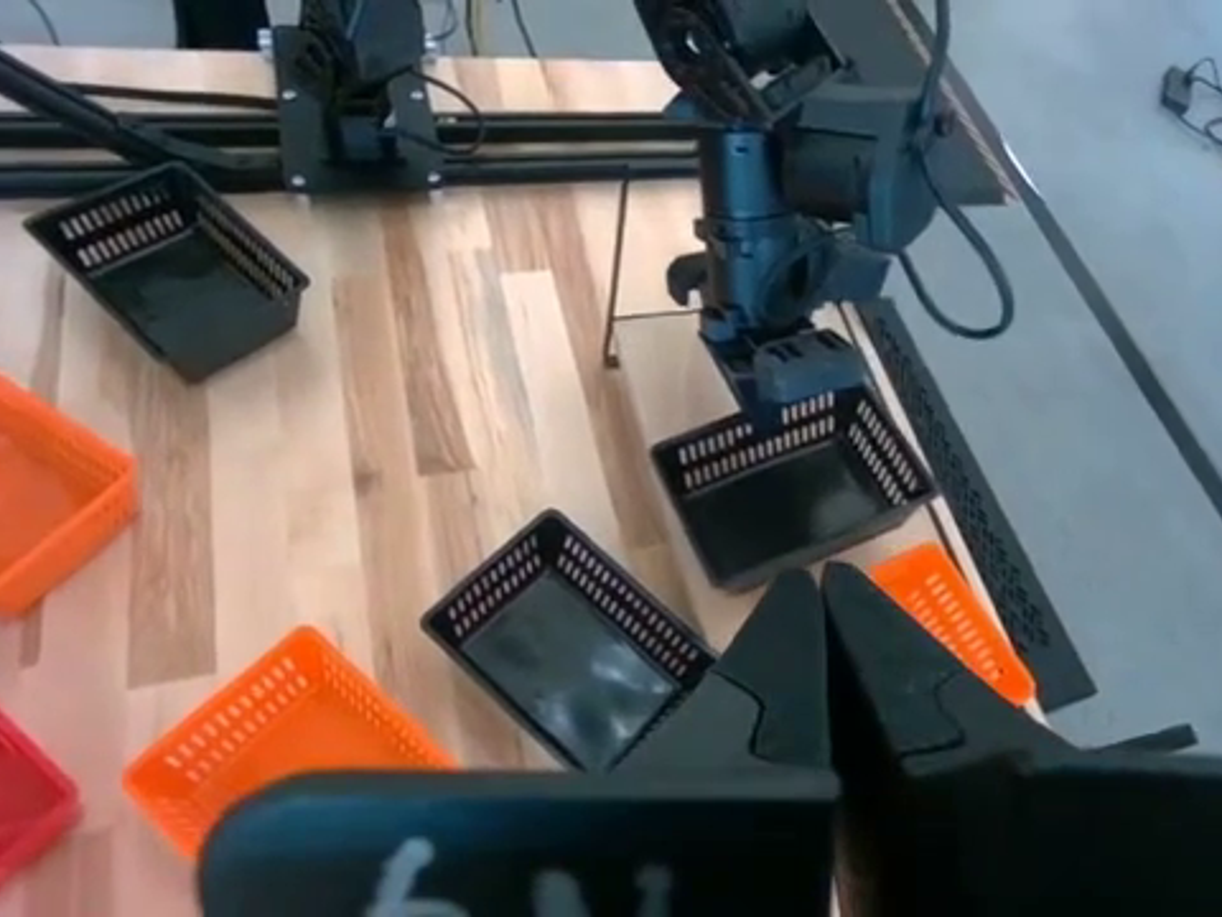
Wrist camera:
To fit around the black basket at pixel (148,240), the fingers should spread 11 centimetres.
